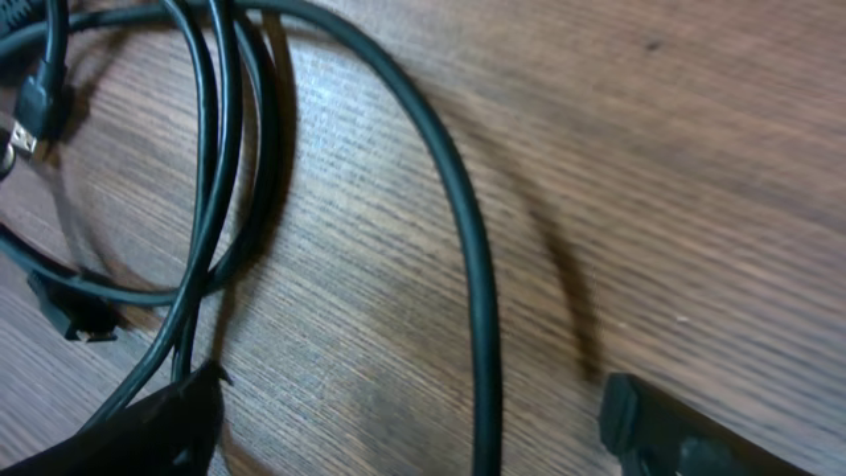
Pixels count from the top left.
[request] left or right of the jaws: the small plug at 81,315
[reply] left
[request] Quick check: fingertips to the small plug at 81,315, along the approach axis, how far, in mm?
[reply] 49 mm
